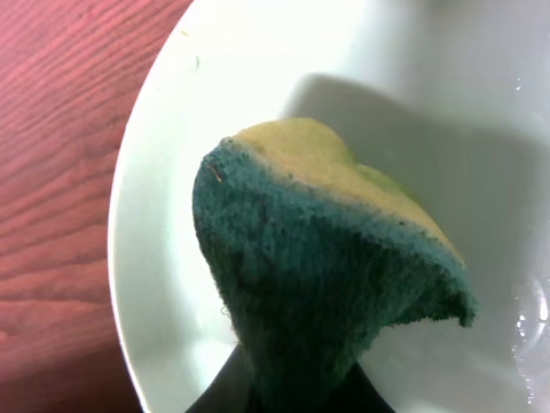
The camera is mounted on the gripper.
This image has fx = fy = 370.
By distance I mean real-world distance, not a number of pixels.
The spot at pixel column 226, row 173 lies at a distance from the spot at pixel column 41, row 86 of about 188 mm.
The spot at pixel column 386, row 148 lies at a distance from the spot at pixel column 472, row 395 of about 78 mm.
The spot at pixel column 207, row 125 lies at a distance from the spot at pixel column 306, row 361 of about 96 mm.
Relative to the spot at pixel column 306, row 361, the spot at pixel column 207, row 125 is further back by 73 mm.
The z-distance from the camera to the spot at pixel column 41, row 86 is 203 mm.
